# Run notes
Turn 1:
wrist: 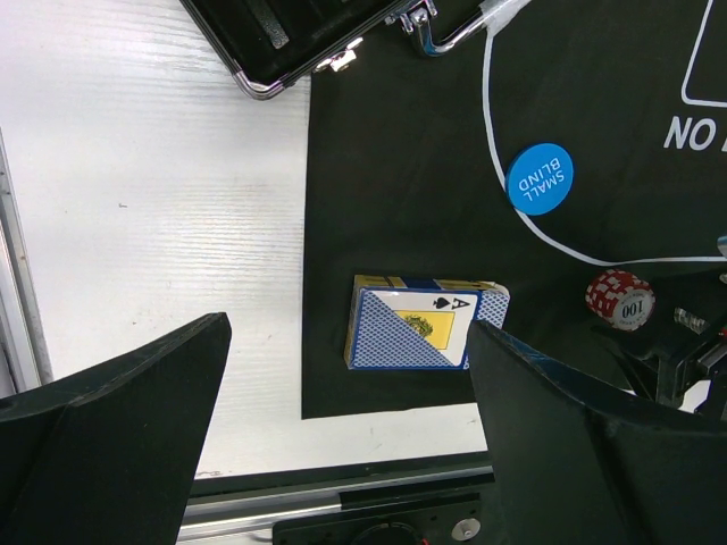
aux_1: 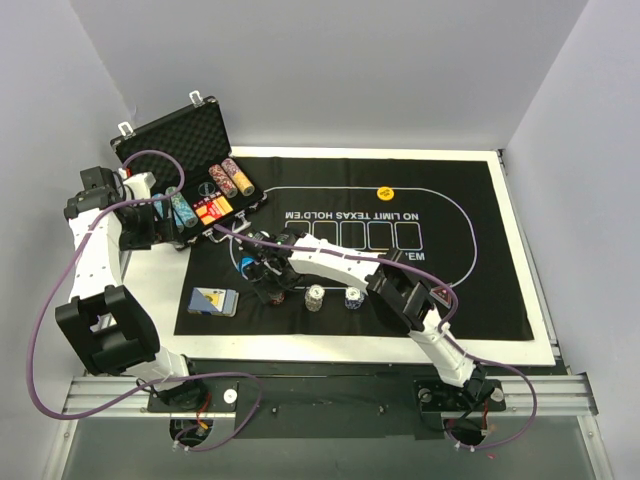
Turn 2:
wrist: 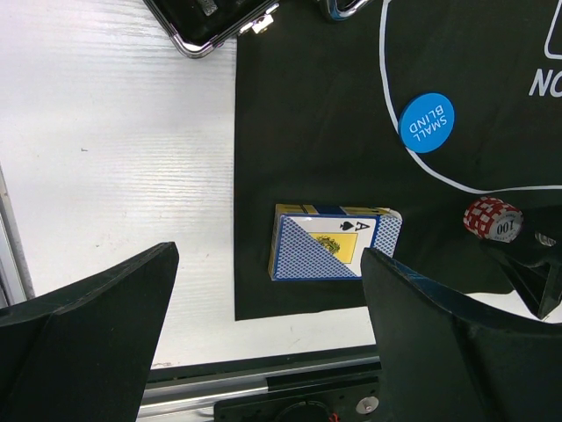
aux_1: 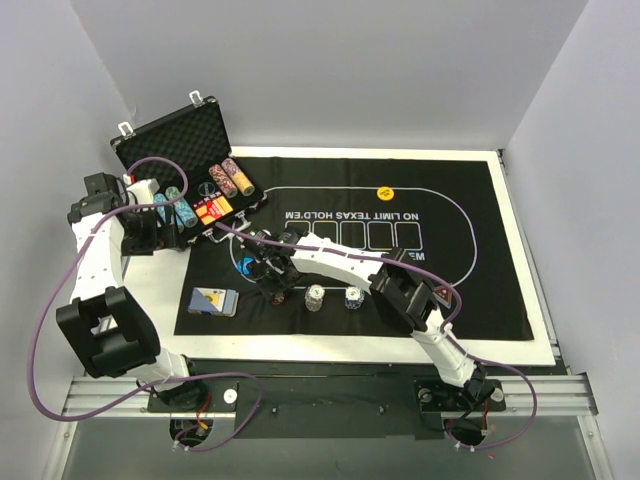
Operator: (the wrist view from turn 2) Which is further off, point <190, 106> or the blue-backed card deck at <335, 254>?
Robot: the blue-backed card deck at <335, 254>
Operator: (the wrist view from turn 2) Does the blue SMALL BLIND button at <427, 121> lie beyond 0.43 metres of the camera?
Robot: no
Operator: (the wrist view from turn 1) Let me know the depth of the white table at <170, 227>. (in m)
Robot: 0.277 metres
